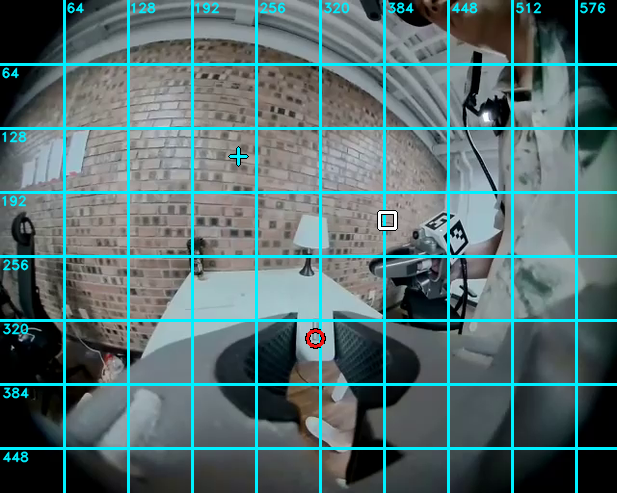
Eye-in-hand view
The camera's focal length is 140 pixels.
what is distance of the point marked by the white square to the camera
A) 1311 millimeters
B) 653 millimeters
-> A)
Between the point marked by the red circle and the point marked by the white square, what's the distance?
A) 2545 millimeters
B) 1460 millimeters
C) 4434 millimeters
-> B)
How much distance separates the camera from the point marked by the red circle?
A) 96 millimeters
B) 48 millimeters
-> A)
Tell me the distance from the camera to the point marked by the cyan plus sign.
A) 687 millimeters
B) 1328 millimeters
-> A)
